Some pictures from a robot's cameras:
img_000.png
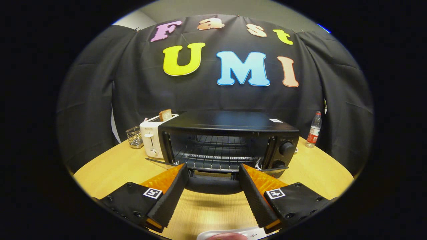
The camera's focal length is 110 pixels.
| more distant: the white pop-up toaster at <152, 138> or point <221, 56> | Point <221, 56> |
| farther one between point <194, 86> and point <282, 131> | Point <194, 86> |
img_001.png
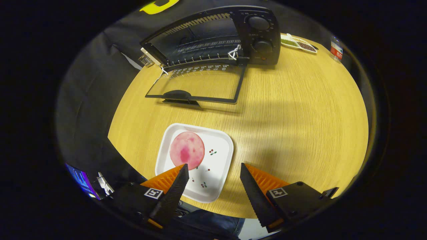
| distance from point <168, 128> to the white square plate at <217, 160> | 12.5 cm |
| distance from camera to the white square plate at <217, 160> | 17.4 cm |
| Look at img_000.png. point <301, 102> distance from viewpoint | 61.1 cm |
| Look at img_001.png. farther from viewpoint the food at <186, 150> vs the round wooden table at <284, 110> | The food |
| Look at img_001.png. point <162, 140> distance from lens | 20.8 cm |
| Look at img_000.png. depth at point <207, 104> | 65.1 cm |
